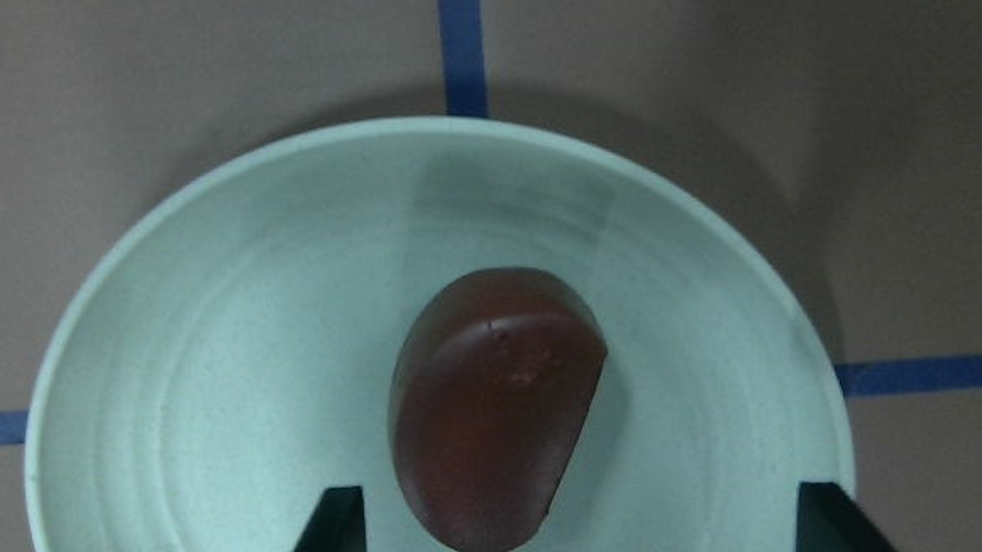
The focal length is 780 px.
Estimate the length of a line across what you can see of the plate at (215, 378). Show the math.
Real span ≈ 18.2 cm
Edges: (39, 375), (832, 375)
Span in the image = 832 − 39 = 793 px
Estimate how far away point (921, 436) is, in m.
0.213
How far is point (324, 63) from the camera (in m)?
0.187
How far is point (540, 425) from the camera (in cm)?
16.6
